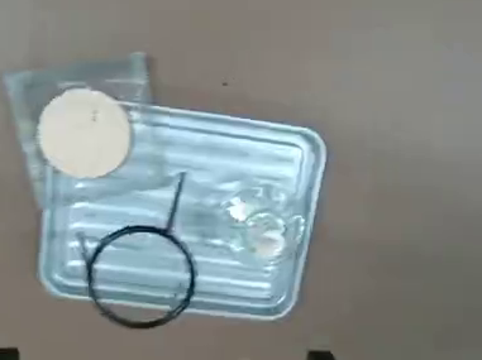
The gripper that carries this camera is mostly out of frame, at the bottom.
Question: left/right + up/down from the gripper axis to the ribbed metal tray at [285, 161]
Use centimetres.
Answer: 9.3 cm right, then 4.6 cm up.

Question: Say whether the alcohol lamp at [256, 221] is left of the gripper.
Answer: Nope.

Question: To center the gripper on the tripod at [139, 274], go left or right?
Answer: Left.

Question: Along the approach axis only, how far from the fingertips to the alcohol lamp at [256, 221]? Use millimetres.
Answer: Roughly 336 mm.

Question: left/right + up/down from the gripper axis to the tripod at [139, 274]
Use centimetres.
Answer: 5.0 cm left, then 6.9 cm down.

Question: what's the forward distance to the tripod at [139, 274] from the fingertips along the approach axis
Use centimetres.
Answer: Roughly 33.3 cm.

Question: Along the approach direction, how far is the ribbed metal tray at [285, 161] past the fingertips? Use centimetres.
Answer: Roughly 33.2 cm.

